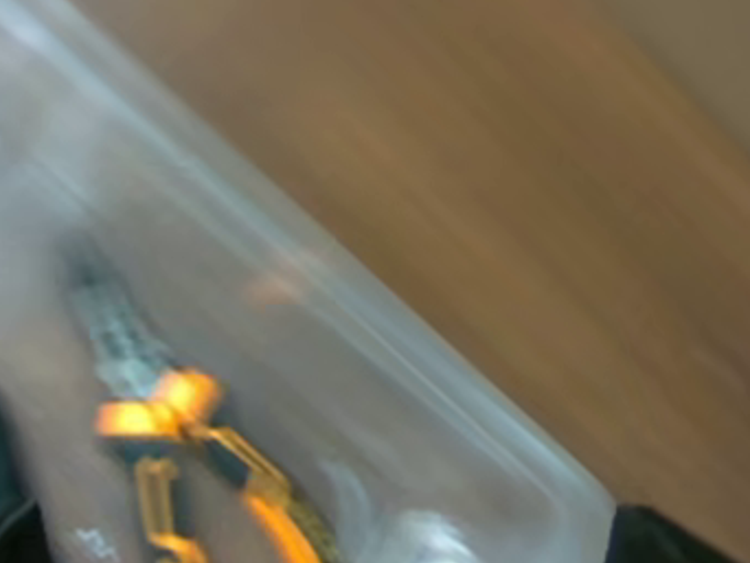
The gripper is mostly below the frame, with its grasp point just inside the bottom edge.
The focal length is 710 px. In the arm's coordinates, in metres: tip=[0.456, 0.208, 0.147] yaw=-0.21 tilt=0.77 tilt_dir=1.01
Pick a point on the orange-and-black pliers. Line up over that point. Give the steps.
Orange-and-black pliers: at (163, 423)
Where the gripper would land: (182, 502)
Offset right in the picture ≈ -0.007 m
Offset up in the picture ≈ 0.025 m
Picture right, in the arm's axes = (cos(yaw), sin(yaw)) = (cos(-0.21), sin(-0.21)) = (0.978, -0.208)
Picture up, in the arm's axes = (-sin(yaw), cos(yaw)) = (0.208, 0.978)
Move = offset right × picture right + offset up × picture up = -0.007 × (0.978, -0.208) + 0.025 × (0.208, 0.978) = (-0.002, 0.026) m
New position = tip + move = (0.456, 0.208) + (-0.002, 0.026) = (0.454, 0.234) m
Distance to move = √((-0.002)² + 0.026²) = 0.026 m
Lined up to begin with (within 0.02 m)? 0.026 ≥ 0.02, so no
